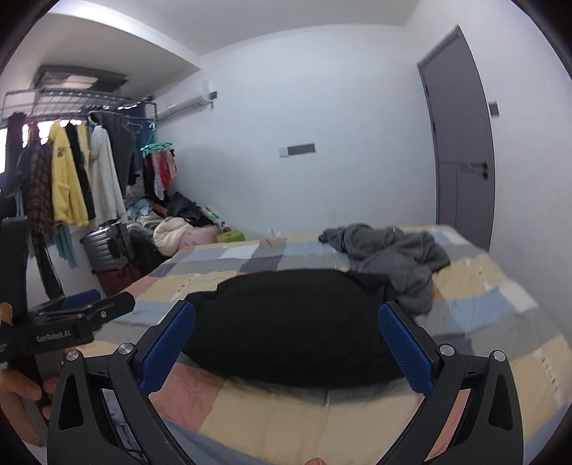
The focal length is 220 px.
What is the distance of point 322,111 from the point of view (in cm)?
177.5

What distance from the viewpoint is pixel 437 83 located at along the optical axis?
120.2 cm

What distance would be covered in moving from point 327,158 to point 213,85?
1.443 meters

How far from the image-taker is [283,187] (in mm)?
2082

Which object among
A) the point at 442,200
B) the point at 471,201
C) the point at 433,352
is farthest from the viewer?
the point at 442,200

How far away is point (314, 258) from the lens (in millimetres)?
1001

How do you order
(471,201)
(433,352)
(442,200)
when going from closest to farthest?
(433,352) < (471,201) < (442,200)

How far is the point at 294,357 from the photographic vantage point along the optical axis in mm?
357

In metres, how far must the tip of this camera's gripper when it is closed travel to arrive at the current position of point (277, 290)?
0.380

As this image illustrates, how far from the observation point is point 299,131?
187.8cm

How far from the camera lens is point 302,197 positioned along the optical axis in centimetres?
208.8

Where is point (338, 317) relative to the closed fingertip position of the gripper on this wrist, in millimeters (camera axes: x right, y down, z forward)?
(99, 109, 254)

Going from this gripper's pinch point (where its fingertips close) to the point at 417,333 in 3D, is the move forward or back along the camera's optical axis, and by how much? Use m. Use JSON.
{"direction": "back", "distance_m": 0.051}

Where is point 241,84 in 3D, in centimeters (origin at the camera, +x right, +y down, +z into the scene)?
(-42.7, -155.4, 178.3)

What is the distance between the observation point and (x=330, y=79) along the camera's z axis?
1.643 metres

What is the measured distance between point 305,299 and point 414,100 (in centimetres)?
221.7

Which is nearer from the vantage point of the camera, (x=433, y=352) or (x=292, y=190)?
(x=433, y=352)

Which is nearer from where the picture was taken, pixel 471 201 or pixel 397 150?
pixel 471 201

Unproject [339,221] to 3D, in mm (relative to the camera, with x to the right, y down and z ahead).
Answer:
(546, -174, 2104)

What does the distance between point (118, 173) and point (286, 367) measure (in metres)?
1.665

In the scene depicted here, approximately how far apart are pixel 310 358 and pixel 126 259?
6.530 ft

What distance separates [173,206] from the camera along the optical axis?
79.57 inches

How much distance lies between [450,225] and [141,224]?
2.978 m

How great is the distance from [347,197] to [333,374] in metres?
1.861

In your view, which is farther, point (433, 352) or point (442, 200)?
point (442, 200)

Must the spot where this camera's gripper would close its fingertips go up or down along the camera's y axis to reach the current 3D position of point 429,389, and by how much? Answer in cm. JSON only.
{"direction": "down", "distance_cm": 2.0}

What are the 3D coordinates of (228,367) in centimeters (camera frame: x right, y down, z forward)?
(-11.7, 27.0, 39.7)
